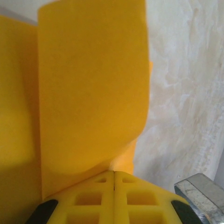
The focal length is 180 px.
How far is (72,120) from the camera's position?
0.214 ft

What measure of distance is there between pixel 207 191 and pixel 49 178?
10.1 centimetres

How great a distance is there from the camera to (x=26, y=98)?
0.054 m

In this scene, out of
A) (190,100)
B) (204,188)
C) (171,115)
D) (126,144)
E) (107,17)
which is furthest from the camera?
(190,100)

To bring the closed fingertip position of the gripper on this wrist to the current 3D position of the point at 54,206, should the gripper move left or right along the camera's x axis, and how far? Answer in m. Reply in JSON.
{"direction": "left", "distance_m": 0.020}

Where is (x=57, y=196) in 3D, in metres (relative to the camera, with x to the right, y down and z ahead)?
(-0.020, 0.031, 0.066)

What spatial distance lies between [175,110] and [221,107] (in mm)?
236

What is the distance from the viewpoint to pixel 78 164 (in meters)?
0.073

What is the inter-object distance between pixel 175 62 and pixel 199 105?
0.097 meters

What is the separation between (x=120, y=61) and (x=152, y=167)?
0.096 meters

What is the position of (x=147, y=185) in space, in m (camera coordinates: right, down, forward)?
(0.014, 0.030, 0.074)

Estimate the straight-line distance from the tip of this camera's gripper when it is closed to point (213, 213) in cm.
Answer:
6.0

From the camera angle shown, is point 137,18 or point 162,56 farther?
point 162,56

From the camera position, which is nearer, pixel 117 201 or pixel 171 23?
pixel 117 201

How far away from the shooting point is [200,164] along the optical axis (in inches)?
11.74

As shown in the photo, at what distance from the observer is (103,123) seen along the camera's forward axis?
2.91 inches

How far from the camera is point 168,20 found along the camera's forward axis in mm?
104

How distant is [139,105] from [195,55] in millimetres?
101

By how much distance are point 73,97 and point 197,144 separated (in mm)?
226

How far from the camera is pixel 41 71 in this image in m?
0.054

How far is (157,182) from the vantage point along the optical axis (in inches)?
6.22

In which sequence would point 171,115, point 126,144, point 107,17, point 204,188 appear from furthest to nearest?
point 171,115, point 204,188, point 126,144, point 107,17

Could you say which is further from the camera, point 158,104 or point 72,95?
point 158,104

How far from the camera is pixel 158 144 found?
139 millimetres

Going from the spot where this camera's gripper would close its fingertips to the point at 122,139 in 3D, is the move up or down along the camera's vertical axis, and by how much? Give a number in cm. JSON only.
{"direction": "up", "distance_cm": 2.2}

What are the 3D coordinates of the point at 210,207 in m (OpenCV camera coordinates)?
(0.057, 0.055, 0.105)

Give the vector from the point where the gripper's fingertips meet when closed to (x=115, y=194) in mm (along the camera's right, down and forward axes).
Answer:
(0, -4, -26)
